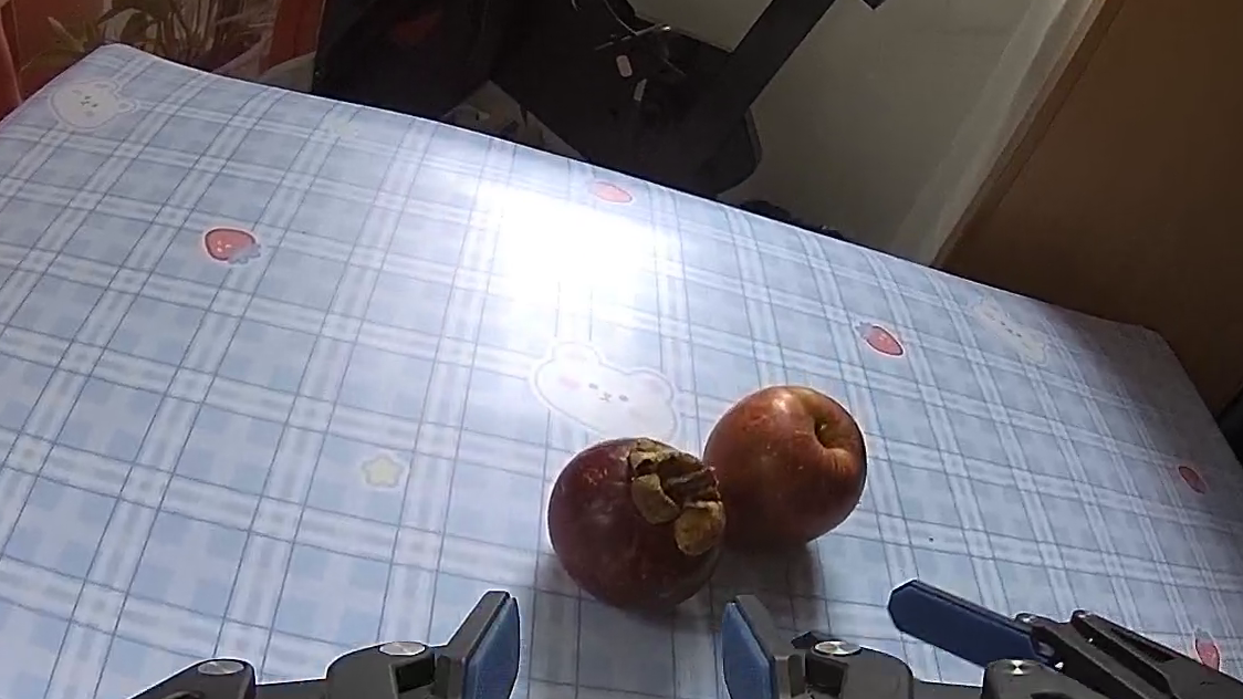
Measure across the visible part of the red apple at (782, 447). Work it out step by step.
True size ≈ 5.9 cm
Edges: (765, 388), (810, 540)
Size in pixels = √((810 - 765)² + (540 - 388)²) = 159 px
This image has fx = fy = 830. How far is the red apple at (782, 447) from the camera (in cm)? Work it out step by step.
Depth = focal length × true size / size in pixels = 830 × 5.9 / 159 = 30.8 cm
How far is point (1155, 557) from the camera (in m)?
0.408
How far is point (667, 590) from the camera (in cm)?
26.2
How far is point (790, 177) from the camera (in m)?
1.325
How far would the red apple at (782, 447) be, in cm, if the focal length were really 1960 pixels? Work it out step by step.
Depth = focal length × true size / size in pixels = 1960 × 5.9 / 159 = 72.7 cm
